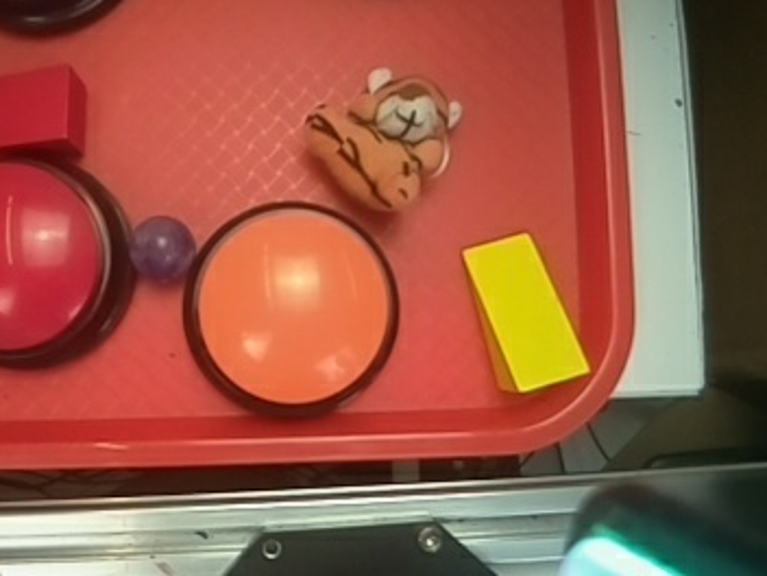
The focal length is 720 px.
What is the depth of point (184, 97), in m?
0.306
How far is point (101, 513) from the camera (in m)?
0.285
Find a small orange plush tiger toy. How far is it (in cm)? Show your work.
Pixel: (386, 140)
Opposite edges: (337, 184), (434, 87)
Span in pixels = sqrt((434 - 337)**2 + (184 - 87)**2) = 137 px
Actual span ~ 5.3 cm
Depth = focal length * actual span / span in pixels = 720 * 5.3 / 137 = 27.9 cm
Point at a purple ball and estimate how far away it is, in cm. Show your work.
Pixel: (162, 249)
Opposite edges: (163, 217), (163, 284)
Span in pixels = 284 - 217 = 67 px
Actual span ~ 2.7 cm
Depth = focal length * actual span / span in pixels = 720 * 2.7 / 67 = 29.0 cm
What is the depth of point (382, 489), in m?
0.292
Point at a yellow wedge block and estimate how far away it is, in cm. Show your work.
Pixel: (524, 313)
Opposite edges: (482, 327), (560, 301)
Span in pixels = sqrt((560 - 482)**2 + (327 - 301)**2) = 82 px
Actual span ~ 3.4 cm
Depth = focal length * actual span / span in pixels = 720 * 3.4 / 82 = 29.9 cm
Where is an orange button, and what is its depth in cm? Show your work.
Pixel: (288, 302)
Opposite edges: (186, 309), (397, 309)
Span in pixels = 397 - 186 = 211 px
Actual span ~ 8.1 cm
Depth = focal length * actual span / span in pixels = 720 * 8.1 / 211 = 27.6 cm
